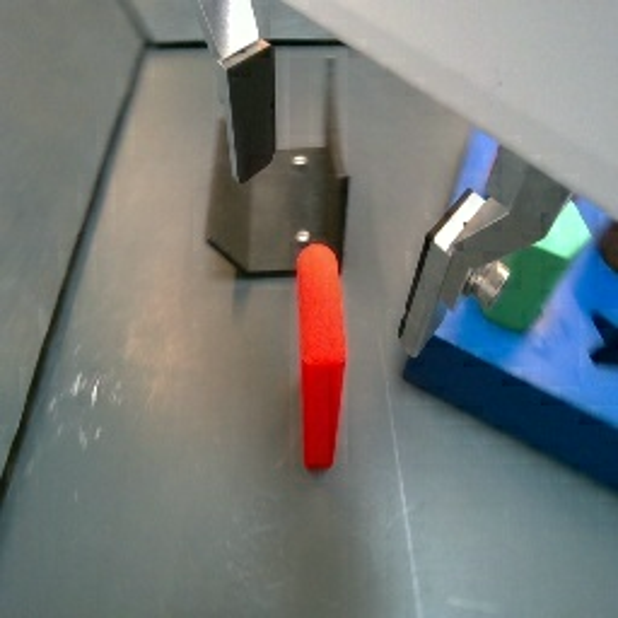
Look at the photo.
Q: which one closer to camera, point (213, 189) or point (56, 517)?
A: Point (56, 517).
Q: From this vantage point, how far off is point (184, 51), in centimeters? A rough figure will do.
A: 48 centimeters.
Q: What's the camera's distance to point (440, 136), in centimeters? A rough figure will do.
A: 40 centimeters.
